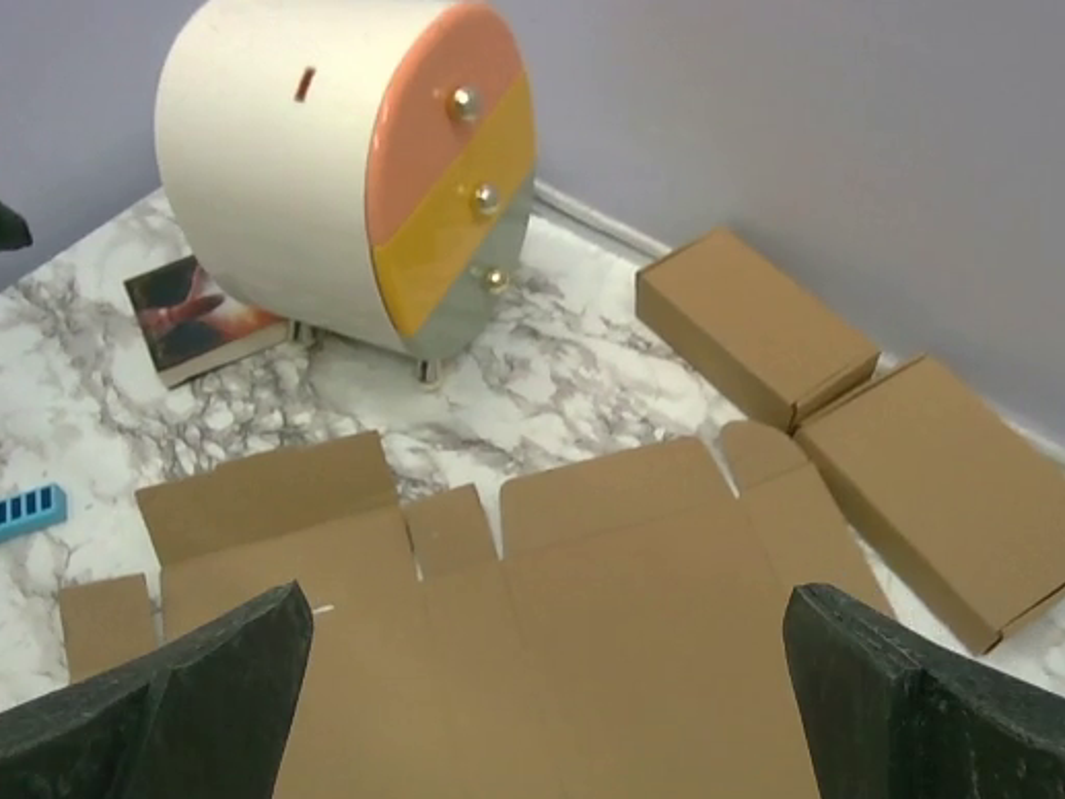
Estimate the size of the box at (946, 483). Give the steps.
Real size ≈ 19.7 cm
Endpoints: (858, 391), (1058, 599)
Size in the image = √((1058 − 858)² + (599 − 391)²) = 289 px
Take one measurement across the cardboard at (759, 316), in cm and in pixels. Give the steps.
Real size ≈ 10.4 cm
Endpoints: (709, 378), (792, 278)
Size in the image = √((792 − 709)² + (378 − 278)²) = 130 px
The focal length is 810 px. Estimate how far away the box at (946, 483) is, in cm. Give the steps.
Distance = focal length × real size / size in the image = 810 × 19.7 / 289 = 55.2 cm
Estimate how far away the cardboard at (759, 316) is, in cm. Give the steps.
Distance = focal length × real size / size in the image = 810 × 10.4 / 130 = 64.8 cm
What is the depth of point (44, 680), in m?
0.547
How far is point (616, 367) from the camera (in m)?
0.676
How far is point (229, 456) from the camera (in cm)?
64.1
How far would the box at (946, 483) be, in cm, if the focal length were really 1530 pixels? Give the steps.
Distance = focal length × real size / size in the image = 1530 × 19.7 / 289 = 104.3 cm
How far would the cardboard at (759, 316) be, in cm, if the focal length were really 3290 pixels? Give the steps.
Distance = focal length × real size / size in the image = 3290 × 10.4 / 130 = 263.2 cm
